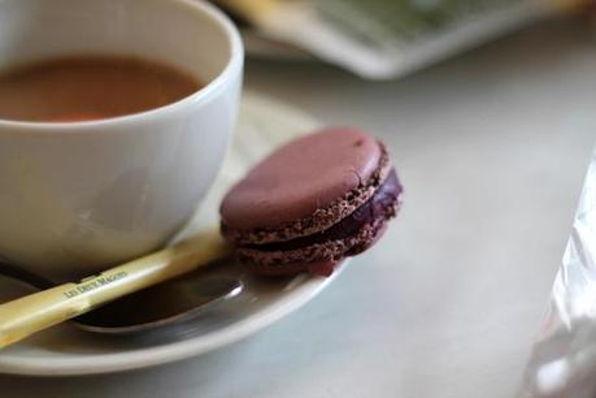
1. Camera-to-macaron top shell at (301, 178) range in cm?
34.9
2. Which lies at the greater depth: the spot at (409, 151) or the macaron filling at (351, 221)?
spot at (409, 151)
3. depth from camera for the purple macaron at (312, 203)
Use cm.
33.6
